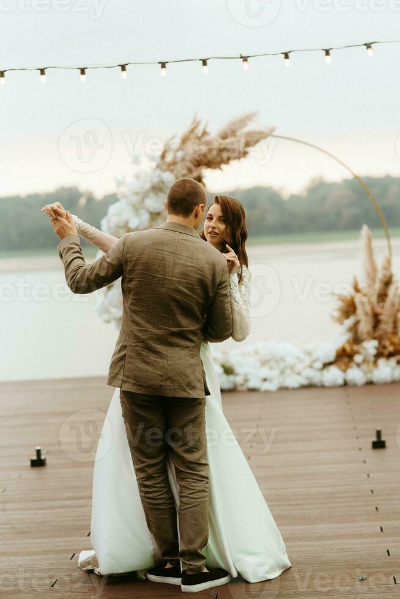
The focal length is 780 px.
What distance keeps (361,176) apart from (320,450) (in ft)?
15.5

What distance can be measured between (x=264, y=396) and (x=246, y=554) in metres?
3.37

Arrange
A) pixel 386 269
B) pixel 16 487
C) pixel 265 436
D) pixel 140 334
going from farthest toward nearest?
pixel 386 269 → pixel 265 436 → pixel 16 487 → pixel 140 334

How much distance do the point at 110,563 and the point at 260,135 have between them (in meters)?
3.96

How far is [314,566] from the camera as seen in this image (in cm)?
258

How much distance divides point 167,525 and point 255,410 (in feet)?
9.71

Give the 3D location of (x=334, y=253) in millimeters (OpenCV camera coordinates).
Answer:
(1620, -557, 9453)

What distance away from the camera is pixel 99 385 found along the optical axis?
667cm

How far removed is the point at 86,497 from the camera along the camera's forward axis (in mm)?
3531

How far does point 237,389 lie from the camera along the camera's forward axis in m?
6.12

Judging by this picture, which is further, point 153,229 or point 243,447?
point 243,447

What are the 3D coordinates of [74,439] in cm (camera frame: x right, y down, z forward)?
(-76, 85, 474)

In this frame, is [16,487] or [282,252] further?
[282,252]

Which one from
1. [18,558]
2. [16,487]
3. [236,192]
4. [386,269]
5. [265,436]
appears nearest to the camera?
[18,558]

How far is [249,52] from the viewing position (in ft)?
25.3

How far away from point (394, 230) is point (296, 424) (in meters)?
5.17

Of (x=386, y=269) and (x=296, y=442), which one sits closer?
(x=296, y=442)

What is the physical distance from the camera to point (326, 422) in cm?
481

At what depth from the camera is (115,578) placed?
2564 mm

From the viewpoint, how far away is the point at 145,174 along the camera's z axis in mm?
5801

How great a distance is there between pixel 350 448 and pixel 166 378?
7.02ft

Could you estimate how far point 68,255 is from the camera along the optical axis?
2.37 m

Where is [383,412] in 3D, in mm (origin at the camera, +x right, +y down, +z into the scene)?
(1172, 723, 4996)
